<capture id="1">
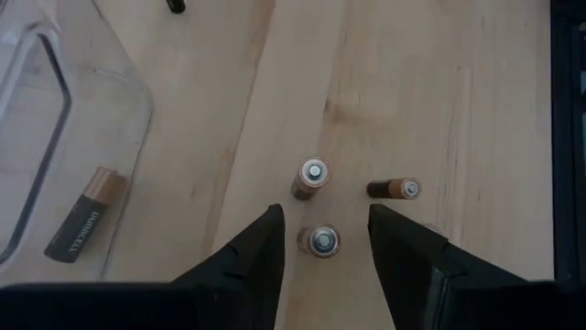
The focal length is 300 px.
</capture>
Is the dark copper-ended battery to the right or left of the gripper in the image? left
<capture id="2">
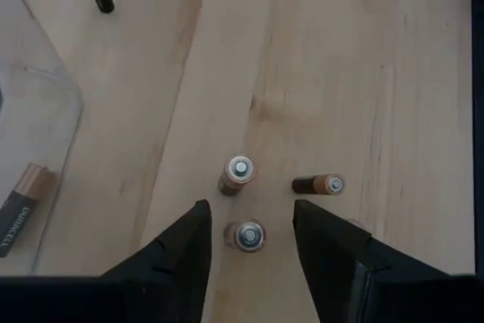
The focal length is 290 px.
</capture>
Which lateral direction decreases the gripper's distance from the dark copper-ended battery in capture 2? left
